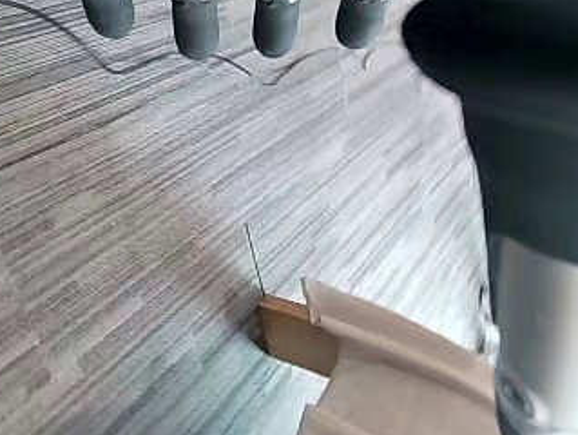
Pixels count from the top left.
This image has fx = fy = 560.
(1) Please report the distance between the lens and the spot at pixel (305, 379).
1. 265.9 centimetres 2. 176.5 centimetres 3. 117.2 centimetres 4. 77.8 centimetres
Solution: 3. 117.2 centimetres
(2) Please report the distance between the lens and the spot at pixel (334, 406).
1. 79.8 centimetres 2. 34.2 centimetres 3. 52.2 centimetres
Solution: 1. 79.8 centimetres
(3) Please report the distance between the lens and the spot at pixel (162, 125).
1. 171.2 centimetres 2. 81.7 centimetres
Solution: 2. 81.7 centimetres
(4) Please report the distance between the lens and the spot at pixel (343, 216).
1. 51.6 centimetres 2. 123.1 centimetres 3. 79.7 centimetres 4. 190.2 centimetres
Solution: 2. 123.1 centimetres
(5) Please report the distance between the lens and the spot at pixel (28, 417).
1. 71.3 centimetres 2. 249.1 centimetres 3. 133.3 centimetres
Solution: 1. 71.3 centimetres
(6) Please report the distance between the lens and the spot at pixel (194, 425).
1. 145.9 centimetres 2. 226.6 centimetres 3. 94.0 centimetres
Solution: 3. 94.0 centimetres
